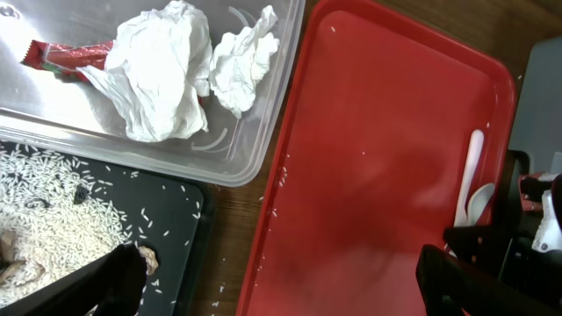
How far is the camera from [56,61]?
8.82 inches

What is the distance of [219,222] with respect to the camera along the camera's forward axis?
28.5 centimetres

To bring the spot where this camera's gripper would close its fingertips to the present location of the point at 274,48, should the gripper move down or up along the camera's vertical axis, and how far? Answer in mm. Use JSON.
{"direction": "up", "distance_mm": 115}

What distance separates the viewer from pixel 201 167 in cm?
27.2

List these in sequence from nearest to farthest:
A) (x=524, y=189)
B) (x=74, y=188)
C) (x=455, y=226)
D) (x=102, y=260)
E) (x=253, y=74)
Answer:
1. (x=102, y=260)
2. (x=253, y=74)
3. (x=74, y=188)
4. (x=524, y=189)
5. (x=455, y=226)

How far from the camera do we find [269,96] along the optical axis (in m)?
0.197

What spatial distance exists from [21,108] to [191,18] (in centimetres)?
16.2

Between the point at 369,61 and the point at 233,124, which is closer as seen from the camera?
the point at 233,124

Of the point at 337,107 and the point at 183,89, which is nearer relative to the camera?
the point at 183,89

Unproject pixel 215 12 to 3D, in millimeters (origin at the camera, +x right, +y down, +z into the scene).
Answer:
(-64, -143, 276)

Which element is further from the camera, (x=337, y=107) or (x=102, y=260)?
(x=337, y=107)

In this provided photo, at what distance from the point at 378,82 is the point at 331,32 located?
78mm

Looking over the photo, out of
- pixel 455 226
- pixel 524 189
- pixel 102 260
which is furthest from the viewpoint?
pixel 455 226

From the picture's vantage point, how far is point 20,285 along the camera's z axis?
9.16 inches

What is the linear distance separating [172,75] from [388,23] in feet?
0.817

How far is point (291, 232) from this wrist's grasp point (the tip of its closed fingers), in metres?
0.214

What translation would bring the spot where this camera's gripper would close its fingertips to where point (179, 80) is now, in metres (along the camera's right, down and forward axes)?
(-0.082, -0.098, 0.137)

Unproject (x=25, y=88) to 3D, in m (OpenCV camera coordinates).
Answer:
(-0.216, -0.060, 0.237)

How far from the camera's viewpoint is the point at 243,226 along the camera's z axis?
0.960 ft

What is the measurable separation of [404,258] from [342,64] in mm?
241

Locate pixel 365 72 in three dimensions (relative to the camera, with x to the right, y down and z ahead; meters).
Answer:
(0.096, -0.099, 0.325)

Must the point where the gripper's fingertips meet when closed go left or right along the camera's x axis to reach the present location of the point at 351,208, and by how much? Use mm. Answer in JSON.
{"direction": "right", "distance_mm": 80}

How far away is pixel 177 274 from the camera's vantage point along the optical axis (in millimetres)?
273

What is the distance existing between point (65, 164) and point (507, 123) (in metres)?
0.503

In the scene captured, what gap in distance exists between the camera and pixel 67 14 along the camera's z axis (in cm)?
24.4

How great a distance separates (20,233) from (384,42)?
1.323 ft

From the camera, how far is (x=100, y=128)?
0.252 meters
